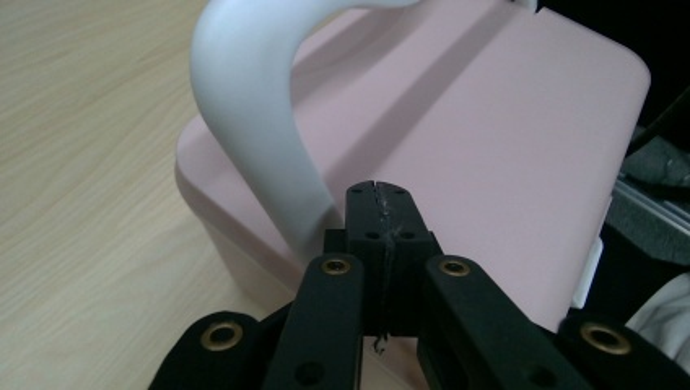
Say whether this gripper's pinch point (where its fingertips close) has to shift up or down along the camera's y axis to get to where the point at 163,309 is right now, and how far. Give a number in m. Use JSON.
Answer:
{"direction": "down", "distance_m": 0.071}

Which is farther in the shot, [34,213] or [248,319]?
[34,213]

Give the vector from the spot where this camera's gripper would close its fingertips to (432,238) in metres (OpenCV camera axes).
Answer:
(0.011, 0.003, -0.030)

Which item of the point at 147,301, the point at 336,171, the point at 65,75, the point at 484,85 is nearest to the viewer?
the point at 336,171

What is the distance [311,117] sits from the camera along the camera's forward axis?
0.173 metres

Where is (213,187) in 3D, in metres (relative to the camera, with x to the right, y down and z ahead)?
(-0.056, -0.003, 0.150)

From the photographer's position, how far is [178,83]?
0.344 metres

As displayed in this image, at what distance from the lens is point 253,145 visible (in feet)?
0.273

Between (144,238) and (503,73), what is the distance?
0.888 ft

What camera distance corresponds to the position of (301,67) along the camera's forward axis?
0.615 feet

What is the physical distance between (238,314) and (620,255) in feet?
1.494

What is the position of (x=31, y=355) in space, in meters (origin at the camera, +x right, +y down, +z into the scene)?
(-0.193, 0.099, 0.216)

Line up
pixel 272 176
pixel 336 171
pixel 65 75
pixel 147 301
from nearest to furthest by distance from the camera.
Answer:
pixel 272 176 < pixel 336 171 < pixel 147 301 < pixel 65 75

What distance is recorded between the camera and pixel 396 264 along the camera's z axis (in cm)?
8.1

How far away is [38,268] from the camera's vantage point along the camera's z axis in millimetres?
241

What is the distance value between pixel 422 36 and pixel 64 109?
1.022 ft

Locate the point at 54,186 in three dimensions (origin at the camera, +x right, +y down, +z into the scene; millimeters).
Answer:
(-227, -7, 273)

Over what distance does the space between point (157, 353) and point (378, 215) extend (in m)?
0.211

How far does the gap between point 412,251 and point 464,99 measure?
0.451ft

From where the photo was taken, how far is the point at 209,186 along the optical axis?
0.150 m

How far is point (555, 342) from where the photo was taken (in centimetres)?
6.0

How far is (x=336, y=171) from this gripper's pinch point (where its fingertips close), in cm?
5.2

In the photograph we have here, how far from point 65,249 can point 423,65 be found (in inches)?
10.76

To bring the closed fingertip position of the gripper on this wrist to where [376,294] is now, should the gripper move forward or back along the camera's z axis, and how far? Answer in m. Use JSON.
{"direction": "back", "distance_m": 0.030}

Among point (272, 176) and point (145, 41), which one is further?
point (145, 41)

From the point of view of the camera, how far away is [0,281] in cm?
23.4
